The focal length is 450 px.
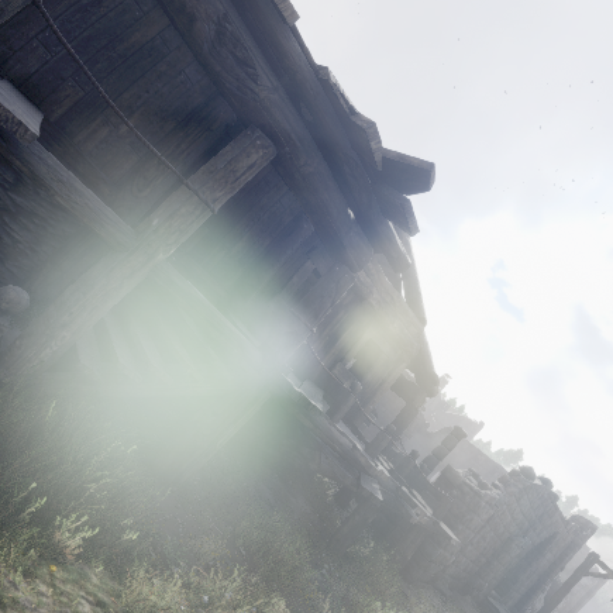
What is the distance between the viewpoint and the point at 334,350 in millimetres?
10038

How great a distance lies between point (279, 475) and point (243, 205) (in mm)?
6119

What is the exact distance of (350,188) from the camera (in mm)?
6079

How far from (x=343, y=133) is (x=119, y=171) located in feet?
10.8

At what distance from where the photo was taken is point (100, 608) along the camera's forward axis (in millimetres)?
3300

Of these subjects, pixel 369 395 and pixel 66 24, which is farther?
pixel 369 395

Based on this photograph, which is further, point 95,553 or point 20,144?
point 20,144

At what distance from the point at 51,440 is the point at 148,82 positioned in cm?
486

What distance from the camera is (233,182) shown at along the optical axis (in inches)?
208

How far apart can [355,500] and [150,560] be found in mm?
10764

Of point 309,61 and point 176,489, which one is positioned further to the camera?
point 176,489

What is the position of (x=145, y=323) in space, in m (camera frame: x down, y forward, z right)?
(0.30, 7.40, -2.55)

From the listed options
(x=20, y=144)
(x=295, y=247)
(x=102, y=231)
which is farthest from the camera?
(x=295, y=247)

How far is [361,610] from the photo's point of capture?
6.92 meters

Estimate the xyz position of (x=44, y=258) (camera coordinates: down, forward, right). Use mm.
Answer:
(-635, 6619, -3641)

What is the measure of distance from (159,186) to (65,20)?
6.91 feet

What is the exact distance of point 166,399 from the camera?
832 centimetres

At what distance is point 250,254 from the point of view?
26.9ft

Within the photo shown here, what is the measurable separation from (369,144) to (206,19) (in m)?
1.94

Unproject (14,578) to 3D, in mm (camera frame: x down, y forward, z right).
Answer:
(1828, 2992, -1943)

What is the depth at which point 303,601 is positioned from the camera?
243 inches

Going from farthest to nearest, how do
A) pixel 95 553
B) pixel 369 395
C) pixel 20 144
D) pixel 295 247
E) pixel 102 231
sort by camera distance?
pixel 369 395 > pixel 295 247 > pixel 102 231 > pixel 20 144 > pixel 95 553

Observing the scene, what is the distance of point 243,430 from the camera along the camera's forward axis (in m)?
9.48
